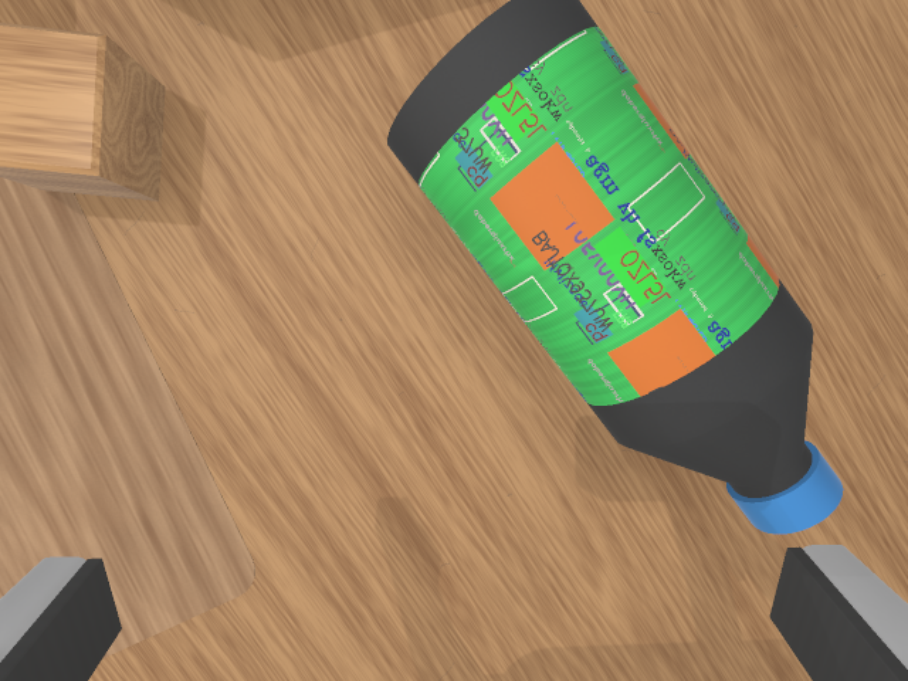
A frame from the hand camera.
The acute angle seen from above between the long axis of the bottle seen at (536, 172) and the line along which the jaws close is 52 degrees.
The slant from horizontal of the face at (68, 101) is 0 degrees.
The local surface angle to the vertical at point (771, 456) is 56 degrees.
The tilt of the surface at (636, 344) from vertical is 57 degrees.
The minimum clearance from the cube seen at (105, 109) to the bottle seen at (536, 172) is 8 centimetres.
